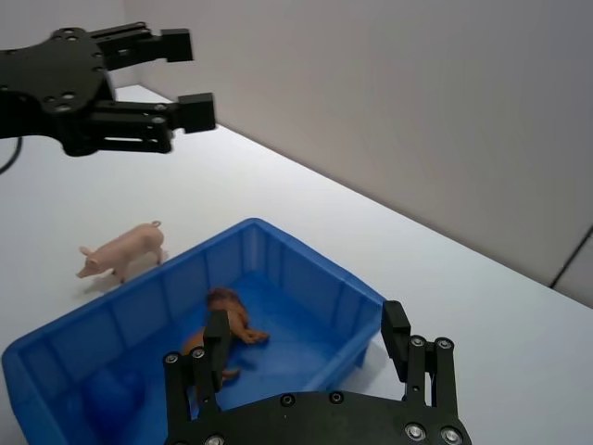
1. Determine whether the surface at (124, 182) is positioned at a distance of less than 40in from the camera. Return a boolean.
true
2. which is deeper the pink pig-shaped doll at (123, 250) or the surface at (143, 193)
The surface at (143, 193) is farther.
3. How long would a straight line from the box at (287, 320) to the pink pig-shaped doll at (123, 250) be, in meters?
Best guess: 0.187m.
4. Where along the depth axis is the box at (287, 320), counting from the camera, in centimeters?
Approximately 37.2cm.
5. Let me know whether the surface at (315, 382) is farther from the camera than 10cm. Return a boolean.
true
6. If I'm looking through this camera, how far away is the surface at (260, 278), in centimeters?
The depth is 41.3cm.
